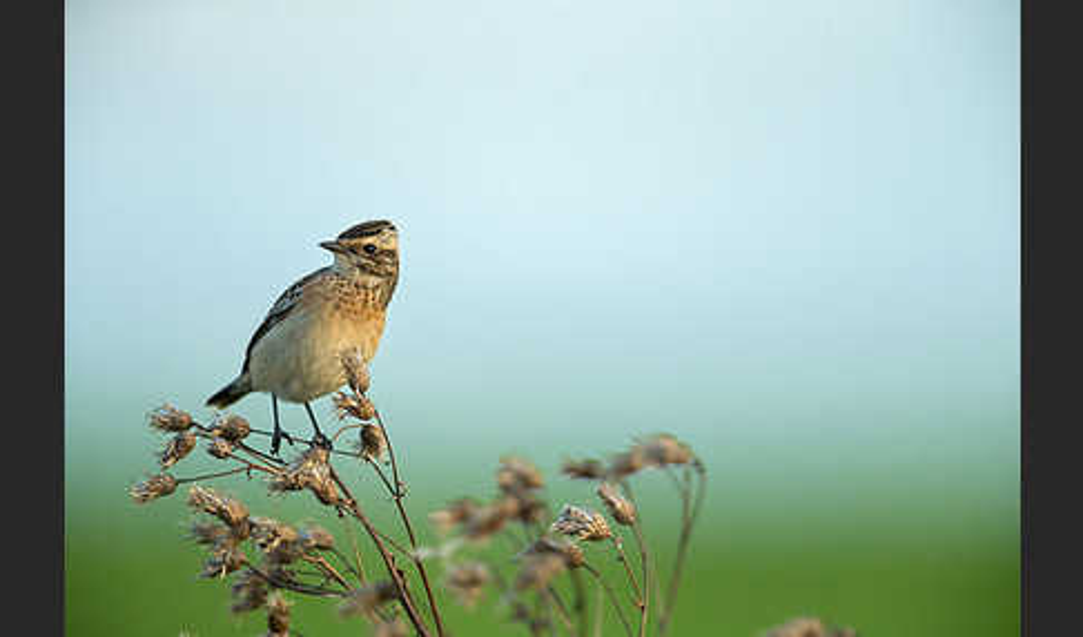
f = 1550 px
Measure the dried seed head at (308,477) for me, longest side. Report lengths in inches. 0.9
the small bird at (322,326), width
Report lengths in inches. 2.1
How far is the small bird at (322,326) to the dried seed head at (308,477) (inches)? 6.4
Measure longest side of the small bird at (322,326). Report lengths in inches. 4.9
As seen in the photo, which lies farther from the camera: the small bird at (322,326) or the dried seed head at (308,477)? small bird
